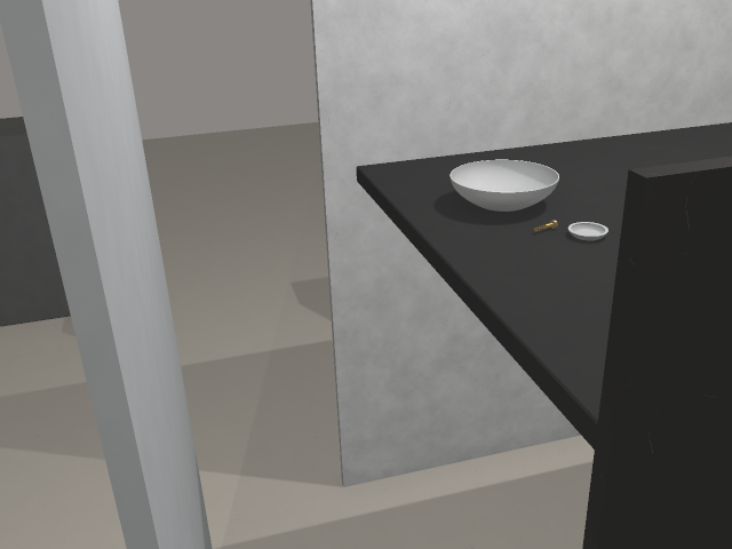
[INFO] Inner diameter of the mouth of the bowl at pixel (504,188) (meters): 0.155
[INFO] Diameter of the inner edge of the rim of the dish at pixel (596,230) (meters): 0.043
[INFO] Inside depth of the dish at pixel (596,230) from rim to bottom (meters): 0.007
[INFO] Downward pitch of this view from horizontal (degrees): 25
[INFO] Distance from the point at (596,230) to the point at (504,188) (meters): 0.198
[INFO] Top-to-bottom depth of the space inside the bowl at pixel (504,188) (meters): 0.039
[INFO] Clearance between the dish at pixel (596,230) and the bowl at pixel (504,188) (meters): 0.066
